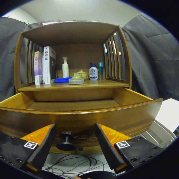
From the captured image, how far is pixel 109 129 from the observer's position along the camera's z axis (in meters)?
0.114

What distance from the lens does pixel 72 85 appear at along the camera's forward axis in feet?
1.103

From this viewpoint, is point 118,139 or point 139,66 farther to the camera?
point 139,66

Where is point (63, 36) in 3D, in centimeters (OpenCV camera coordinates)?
(-16.0, -42.7, 43.4)

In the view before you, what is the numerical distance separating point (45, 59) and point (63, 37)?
0.240 meters

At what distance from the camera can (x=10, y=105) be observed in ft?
0.634

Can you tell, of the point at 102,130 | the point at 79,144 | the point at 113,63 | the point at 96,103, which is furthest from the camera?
the point at 113,63

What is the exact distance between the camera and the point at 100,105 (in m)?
0.402

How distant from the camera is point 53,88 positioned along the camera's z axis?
30.4 centimetres

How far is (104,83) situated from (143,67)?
89.6cm

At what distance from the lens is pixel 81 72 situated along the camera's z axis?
0.529m

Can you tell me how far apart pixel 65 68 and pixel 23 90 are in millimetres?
328

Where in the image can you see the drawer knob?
[66,142]

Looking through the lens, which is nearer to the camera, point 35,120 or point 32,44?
point 35,120

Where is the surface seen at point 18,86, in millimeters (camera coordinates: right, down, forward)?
(-341, -23, 281)

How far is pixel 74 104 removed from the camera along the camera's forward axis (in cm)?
41.1

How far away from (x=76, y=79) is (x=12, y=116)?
298mm

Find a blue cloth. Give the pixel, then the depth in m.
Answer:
(62,79), 0.477 m

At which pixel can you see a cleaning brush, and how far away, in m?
(76, 79), 0.359 m

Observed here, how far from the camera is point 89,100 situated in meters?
0.467
